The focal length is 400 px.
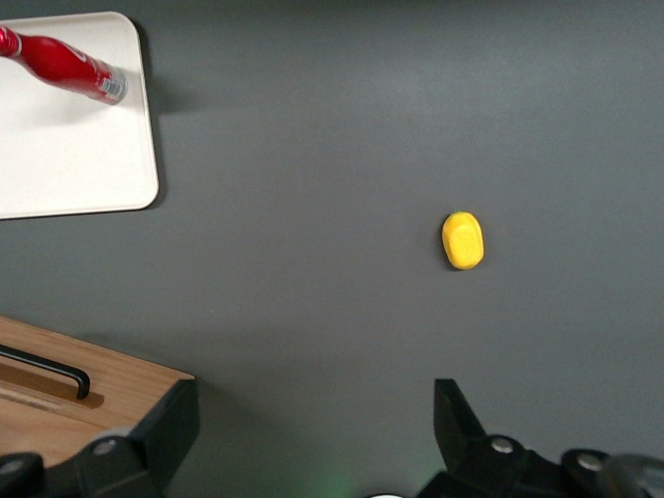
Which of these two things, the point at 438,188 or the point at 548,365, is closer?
the point at 438,188

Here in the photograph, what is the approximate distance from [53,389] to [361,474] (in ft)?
1.50

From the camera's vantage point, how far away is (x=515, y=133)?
55.2 cm

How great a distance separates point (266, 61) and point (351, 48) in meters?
0.12

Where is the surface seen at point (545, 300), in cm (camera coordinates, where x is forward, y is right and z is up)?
(58.8, 30.8, -7.5)

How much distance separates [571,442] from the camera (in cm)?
62.3

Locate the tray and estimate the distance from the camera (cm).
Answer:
[63,155], 56.6 cm

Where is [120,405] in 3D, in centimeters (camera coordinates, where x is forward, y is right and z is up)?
(50.0, -27.2, -19.6)

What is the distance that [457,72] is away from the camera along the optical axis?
1.773 ft

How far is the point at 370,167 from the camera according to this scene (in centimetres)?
56.2

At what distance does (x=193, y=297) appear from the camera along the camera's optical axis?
594 mm

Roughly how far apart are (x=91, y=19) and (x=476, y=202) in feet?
1.93

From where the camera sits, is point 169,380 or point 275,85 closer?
point 275,85

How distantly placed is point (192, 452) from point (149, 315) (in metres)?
0.23

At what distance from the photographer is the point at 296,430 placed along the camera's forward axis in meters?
0.62

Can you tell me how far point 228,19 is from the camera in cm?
53.8

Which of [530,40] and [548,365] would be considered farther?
[548,365]

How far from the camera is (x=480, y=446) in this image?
0.315 ft
